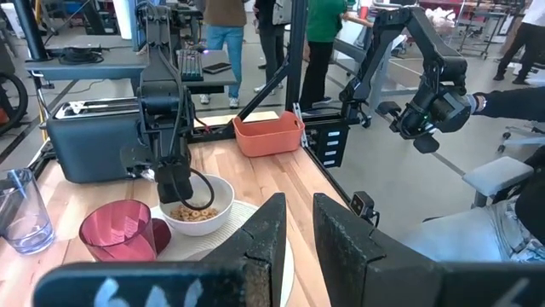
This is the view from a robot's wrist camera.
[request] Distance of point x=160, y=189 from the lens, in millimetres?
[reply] 496 mm
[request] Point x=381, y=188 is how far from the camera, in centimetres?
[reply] 214.0 cm
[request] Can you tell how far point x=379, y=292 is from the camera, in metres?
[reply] 0.053 m
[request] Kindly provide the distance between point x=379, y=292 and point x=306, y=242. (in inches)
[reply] 21.2 in
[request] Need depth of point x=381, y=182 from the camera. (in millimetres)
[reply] 2203 mm
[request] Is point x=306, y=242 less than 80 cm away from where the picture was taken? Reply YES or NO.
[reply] YES
